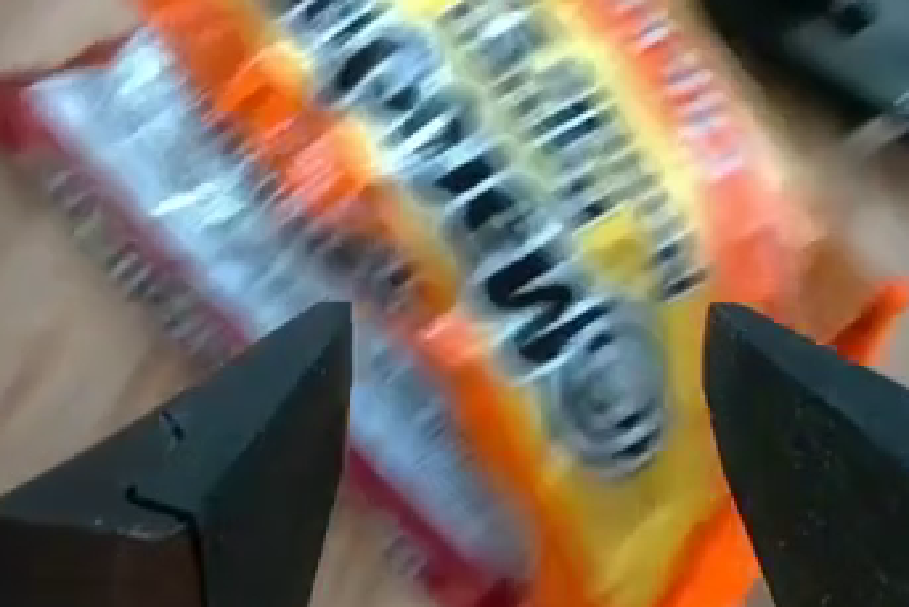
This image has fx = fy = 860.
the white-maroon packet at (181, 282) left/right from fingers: Left: 6.0 centimeters.
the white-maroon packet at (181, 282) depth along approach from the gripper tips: 4.1 centimeters.
